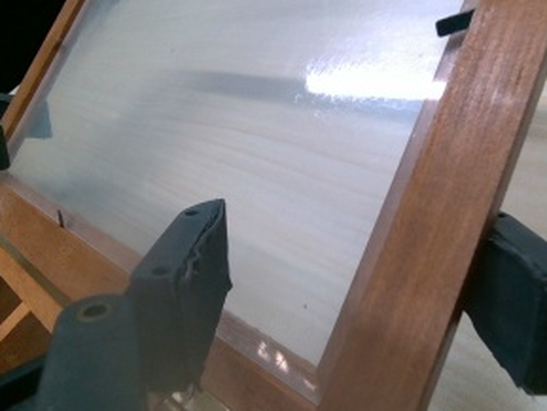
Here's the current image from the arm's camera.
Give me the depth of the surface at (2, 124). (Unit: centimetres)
approx. 24.6cm
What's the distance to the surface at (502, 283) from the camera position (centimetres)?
approx. 7.1cm
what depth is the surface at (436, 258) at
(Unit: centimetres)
approx. 6.9cm
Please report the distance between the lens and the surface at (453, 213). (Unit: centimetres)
approx. 6.8cm
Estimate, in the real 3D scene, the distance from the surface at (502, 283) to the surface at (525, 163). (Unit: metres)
approx. 0.109m
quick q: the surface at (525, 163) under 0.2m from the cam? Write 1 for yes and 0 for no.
1
